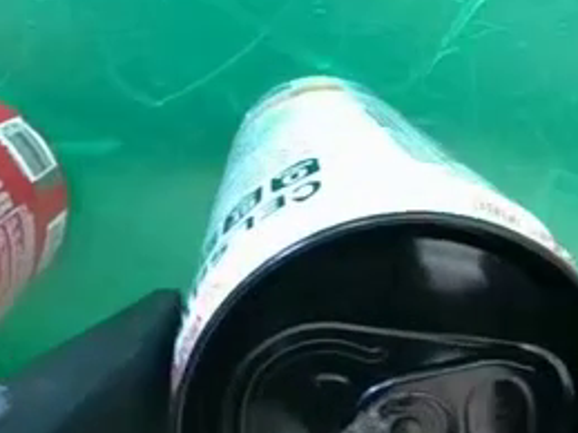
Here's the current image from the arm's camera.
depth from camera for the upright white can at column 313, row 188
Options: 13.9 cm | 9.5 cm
9.5 cm
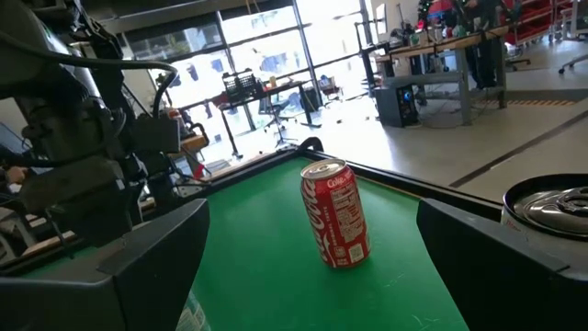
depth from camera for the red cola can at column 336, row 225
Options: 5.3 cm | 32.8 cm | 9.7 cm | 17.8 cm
32.8 cm
